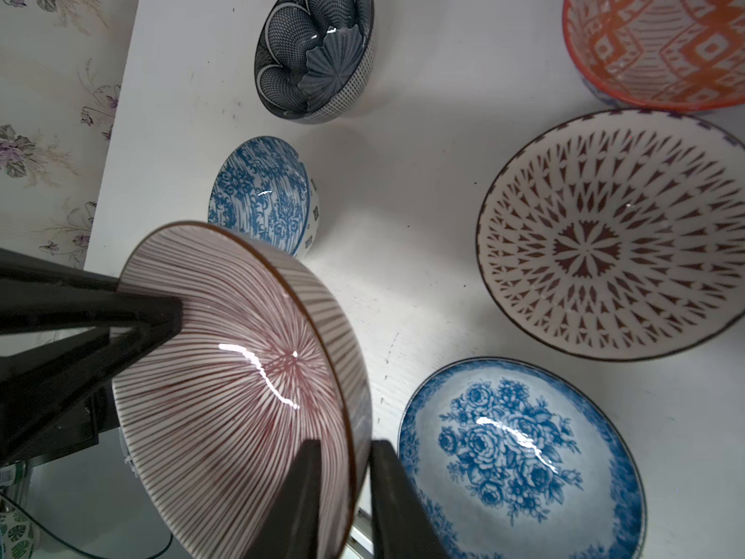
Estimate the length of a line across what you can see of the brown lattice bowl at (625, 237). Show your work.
True span ≈ 11.1 cm
Edge pixels: (629, 109), (629, 360)
Apparent span = 360 - 109 = 251 px
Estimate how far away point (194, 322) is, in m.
0.14
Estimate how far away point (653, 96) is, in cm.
17.6
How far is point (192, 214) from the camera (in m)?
0.39
